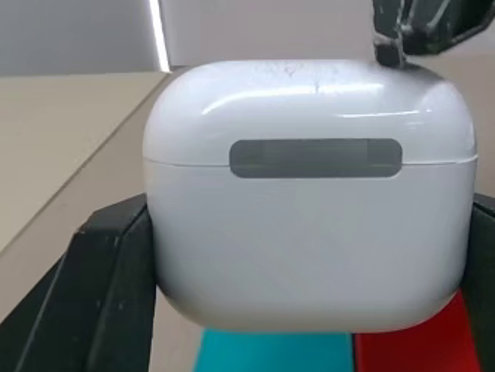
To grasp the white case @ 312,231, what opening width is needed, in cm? The white case @ 312,231: about 5 centimeters.
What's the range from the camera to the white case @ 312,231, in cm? Roughly 9 centimeters from the viewpoint.
